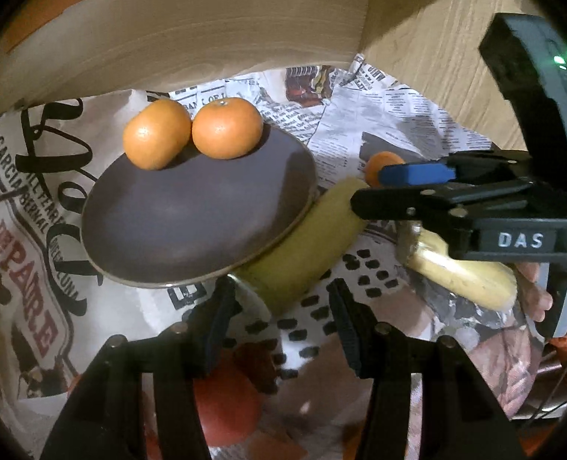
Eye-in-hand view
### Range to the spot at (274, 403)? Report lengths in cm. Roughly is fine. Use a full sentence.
From the viewpoint of this photo, the spot at (274, 403) is 10 cm away.

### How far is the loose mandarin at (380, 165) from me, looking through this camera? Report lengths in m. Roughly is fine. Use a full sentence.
The loose mandarin at (380, 165) has a depth from the camera of 0.17 m.

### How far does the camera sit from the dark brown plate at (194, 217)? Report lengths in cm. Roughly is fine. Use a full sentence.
The dark brown plate at (194, 217) has a depth from the camera of 16 cm.

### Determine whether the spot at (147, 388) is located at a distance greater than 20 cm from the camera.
No.

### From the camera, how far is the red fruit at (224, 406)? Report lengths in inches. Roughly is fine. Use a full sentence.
The camera is separated from the red fruit at (224, 406) by 3 in.

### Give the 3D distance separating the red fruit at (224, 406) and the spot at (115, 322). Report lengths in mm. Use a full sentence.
Measured in 3D, the distance from the red fruit at (224, 406) to the spot at (115, 322) is 99 mm.

